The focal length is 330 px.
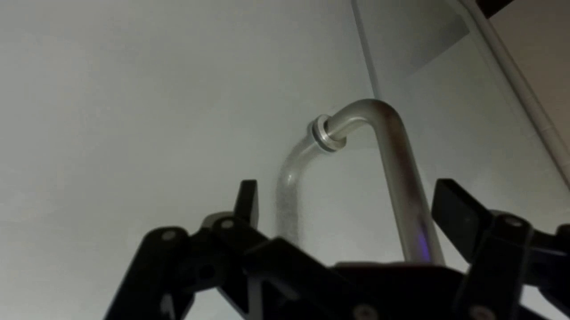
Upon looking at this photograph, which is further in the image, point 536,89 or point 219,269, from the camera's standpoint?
point 536,89

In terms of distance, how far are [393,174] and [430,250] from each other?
47 mm

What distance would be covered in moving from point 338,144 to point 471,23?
1153 mm

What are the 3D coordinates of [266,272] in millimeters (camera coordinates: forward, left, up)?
(88, 5, -30)

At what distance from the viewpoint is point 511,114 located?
37.41 inches

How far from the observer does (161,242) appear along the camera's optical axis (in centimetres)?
10.4

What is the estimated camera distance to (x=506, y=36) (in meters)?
1.053

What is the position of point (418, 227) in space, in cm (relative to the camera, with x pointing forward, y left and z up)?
(17.6, -7.1, -3.6)

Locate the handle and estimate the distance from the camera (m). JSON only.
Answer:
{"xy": [394, 169], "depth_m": 0.196}

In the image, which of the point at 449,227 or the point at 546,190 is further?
the point at 546,190

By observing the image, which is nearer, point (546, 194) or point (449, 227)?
point (449, 227)

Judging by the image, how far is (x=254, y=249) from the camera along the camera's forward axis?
95 millimetres

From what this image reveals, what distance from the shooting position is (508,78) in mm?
992

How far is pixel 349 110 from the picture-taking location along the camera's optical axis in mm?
243

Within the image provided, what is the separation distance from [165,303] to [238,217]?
0.142ft

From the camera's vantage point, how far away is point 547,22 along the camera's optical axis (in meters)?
0.953

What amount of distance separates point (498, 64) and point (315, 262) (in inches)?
47.14

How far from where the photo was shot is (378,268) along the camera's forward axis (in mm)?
96
